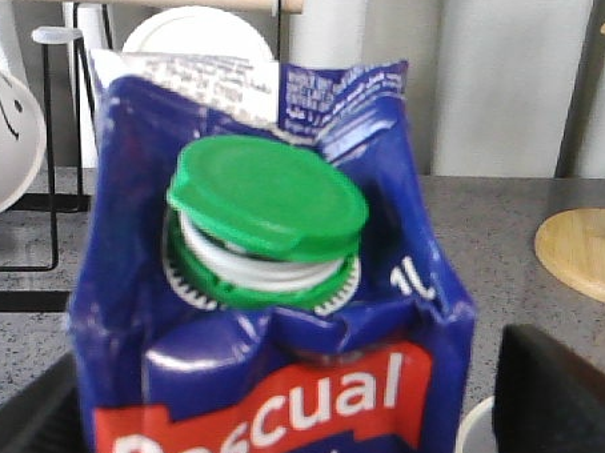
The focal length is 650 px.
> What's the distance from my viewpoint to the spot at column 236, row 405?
~3.1 inches
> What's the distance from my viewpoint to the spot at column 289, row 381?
~3.2 inches
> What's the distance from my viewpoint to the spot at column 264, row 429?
~3.3 inches
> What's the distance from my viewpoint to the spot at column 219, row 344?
~3.0 inches
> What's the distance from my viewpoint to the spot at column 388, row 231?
~3.7 inches
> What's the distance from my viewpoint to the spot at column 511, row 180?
~23.3 inches
